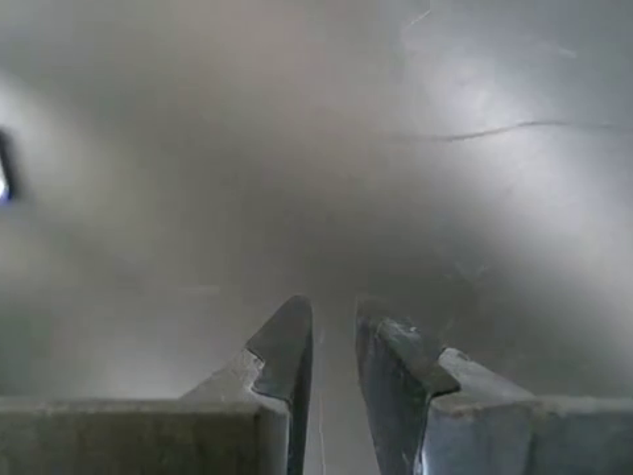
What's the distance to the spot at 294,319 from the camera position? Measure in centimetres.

8.8 cm.

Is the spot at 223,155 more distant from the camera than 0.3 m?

No.

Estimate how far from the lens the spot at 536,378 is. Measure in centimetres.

14.9 cm.

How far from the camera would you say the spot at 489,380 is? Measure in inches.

2.6 in.

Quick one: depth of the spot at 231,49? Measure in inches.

7.3 in.

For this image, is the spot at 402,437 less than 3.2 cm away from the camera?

No.

